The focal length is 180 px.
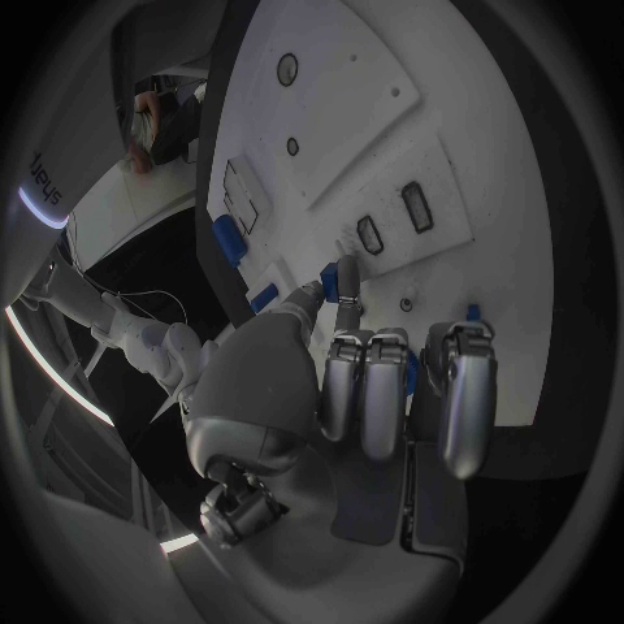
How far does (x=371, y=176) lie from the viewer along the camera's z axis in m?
0.099

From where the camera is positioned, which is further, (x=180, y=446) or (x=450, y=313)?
(x=180, y=446)

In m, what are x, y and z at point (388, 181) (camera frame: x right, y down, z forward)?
(0.041, -0.061, 0.087)

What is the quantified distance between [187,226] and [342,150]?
67.62 inches

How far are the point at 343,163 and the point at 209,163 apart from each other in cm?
25.2

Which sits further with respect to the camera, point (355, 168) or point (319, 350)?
point (319, 350)

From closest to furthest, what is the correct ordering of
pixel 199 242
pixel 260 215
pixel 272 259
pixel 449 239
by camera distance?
pixel 449 239 → pixel 260 215 → pixel 272 259 → pixel 199 242

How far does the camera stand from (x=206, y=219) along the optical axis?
1.084 ft

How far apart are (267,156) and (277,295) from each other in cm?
13.6

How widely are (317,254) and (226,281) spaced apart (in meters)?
0.347

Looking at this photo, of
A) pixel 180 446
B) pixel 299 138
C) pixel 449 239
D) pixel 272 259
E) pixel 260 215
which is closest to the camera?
pixel 449 239

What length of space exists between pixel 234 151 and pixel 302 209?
0.386 feet

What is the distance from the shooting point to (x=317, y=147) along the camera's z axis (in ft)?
0.335

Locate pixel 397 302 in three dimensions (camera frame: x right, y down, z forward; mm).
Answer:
(64, -7, 131)

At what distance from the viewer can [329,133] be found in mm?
92

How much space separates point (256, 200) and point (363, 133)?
123 millimetres

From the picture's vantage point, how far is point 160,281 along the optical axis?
111.7cm

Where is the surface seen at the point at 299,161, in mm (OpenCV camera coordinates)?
(-12, -92, 117)

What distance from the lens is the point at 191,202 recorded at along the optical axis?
1.319 meters

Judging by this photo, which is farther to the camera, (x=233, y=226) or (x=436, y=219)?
(x=233, y=226)

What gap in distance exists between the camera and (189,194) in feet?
4.301

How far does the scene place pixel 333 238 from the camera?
0.445ft

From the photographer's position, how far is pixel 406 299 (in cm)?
11.0
